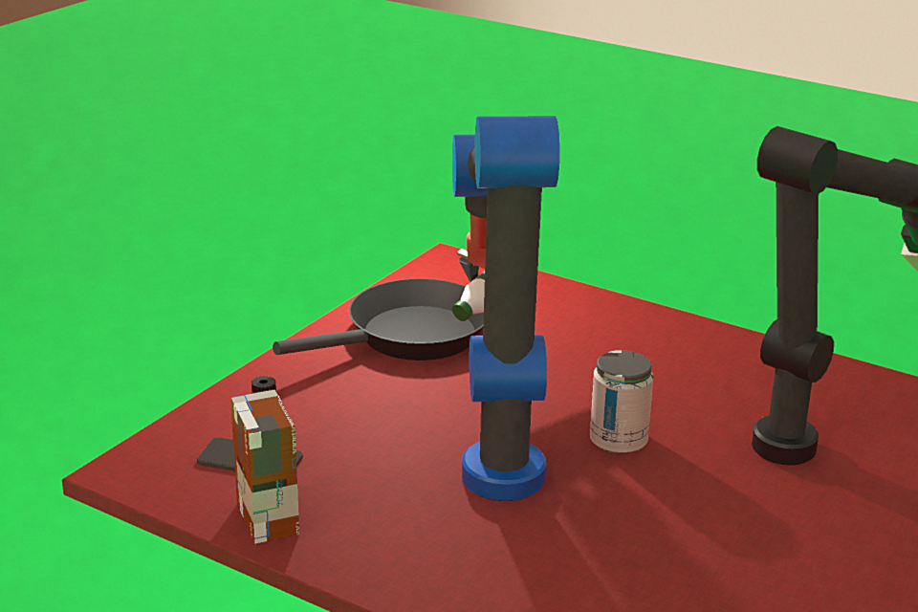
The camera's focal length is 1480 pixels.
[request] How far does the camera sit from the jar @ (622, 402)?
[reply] ~2.13 m
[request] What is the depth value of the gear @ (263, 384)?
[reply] ~2.29 m
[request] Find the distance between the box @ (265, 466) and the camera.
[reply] ~1.91 m
